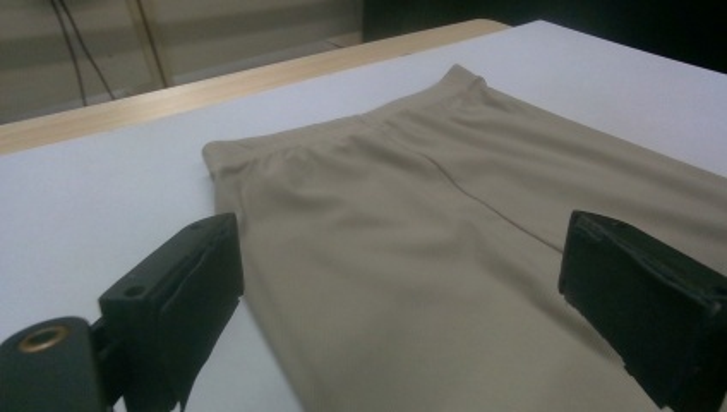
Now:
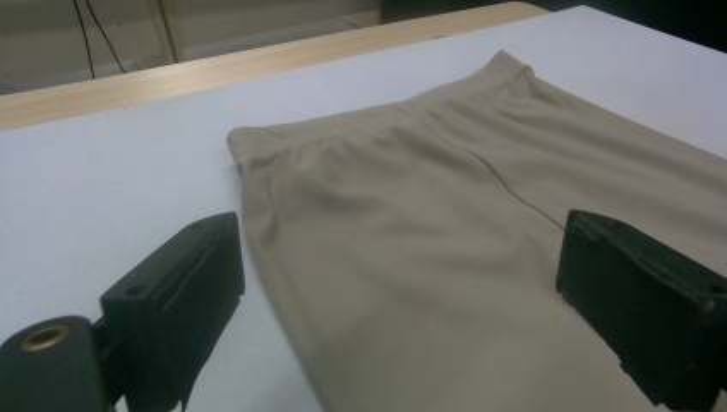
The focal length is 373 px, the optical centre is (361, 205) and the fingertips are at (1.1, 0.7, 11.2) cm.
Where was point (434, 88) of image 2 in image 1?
[395, 100]
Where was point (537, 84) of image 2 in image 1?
[489, 93]
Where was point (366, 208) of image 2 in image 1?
[326, 206]
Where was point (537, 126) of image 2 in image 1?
[487, 129]
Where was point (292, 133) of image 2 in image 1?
[261, 144]
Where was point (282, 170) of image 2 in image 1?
[251, 177]
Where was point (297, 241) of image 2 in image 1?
[267, 239]
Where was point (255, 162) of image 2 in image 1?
[226, 170]
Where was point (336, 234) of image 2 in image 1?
[299, 229]
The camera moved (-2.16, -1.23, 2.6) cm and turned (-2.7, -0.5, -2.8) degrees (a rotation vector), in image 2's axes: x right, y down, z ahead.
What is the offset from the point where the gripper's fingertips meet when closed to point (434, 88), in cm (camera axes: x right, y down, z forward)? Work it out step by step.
Same point in image 1: (395, 100)
Lens distortion: small
With the camera's turn undone = (395, 100) rotated by (2.7, 0.5, 2.8) degrees = (404, 83)
Parallax in x = 404 - 434 = -30 px
Pixels from centre = 404 - 361 = 43 px
Depth = (focal length · move right - pixels from centre · move ahead) / parallax = (373 · (-2.16) - 43 · 2.6) / (-30) = (-805.68 - 111.8) / (-30) = -917.48 / (-30) = 30.6 cm
Right of the camera = (x - centre x) · depth / focal length = (434 - 361) · 30.6 / 373 = 6.0 cm
Down from the camera = (y - centre y) · depth / focal length = (88 - 205) · 30.6 / 373 = -9.6 cm
From the fingertips = (right, down, depth) - fingertips = (6.0, -9.6, 30.6) - (1.1, 0.7, 11.2) = (4.9, -10.3, 19.4) cm
Is that point where the fingertips would close? no
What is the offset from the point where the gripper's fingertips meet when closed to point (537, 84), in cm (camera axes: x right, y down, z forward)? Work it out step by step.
Same point in image 1: (489, 93)
Lens distortion: small
With the camera's turn undone = (489, 93) rotated by (2.7, 0.5, 2.8) degrees = (500, 80)
Parallax in x = 500 - 537 = -37 px
Pixels from centre = 500 - 361 = 139 px
Depth = (focal length · move right - pixels from centre · move ahead) / parallax = (373 · (-2.16) - 139 · 2.6) / (-37) = (-805.68 - 361.4) / (-37) = -1167.08 / (-37) = 31.5 cm
Right of the camera = (x - centre x) · depth / focal length = (537 - 361) · 31.5 / 373 = 14.9 cm
Down from the camera = (y - centre y) · depth / focal length = (84 - 205) · 31.5 / 373 = -10.2 cm
From the fingertips = (right, down, depth) - fingertips = (14.9, -10.2, 31.5) - (1.1, 0.7, 11.2) = (13.8, -10.9, 20.3) cm
Is that point where the fingertips would close? no
